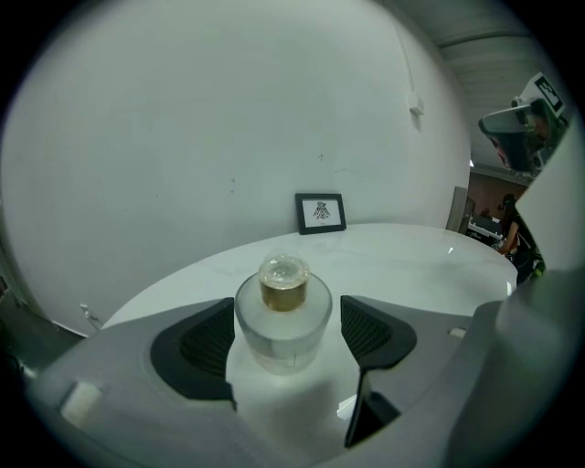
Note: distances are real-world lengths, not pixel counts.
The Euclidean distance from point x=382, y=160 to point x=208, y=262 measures 65.4 centimeters.
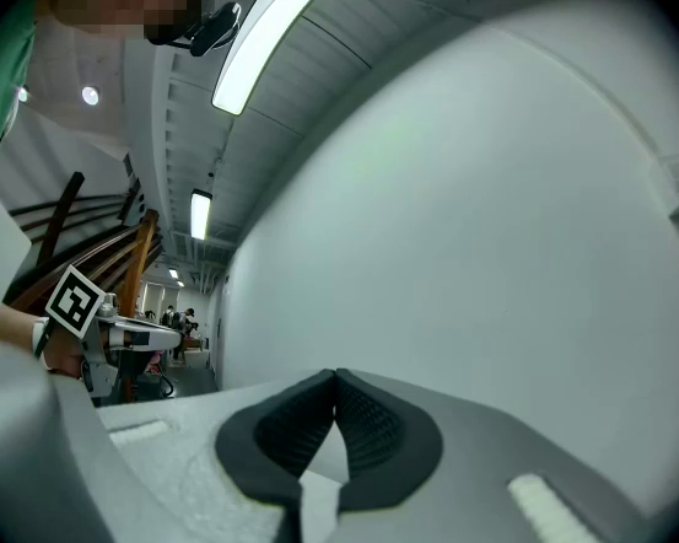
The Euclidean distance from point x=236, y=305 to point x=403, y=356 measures 200.0 centimeters.
